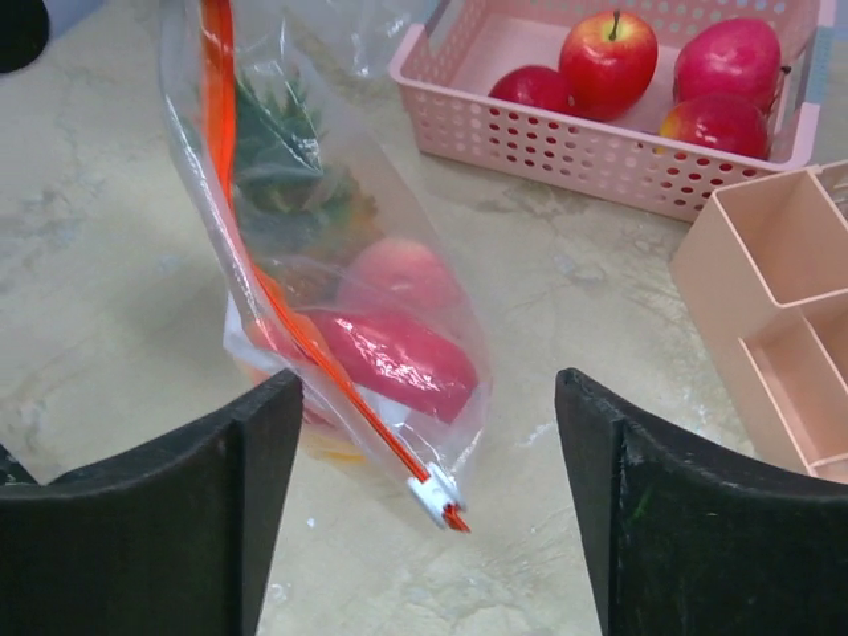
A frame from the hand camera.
Pushed sideways the short way to the frame's border, which border does the fruit @ x=734, y=56 hit, right or left?
A. right
B. left
A. right
For the fruit @ x=734, y=56 to come early in a sideways sweep across the picture, which side should the sweep start on, right or left?
A. right
B. left
A. right
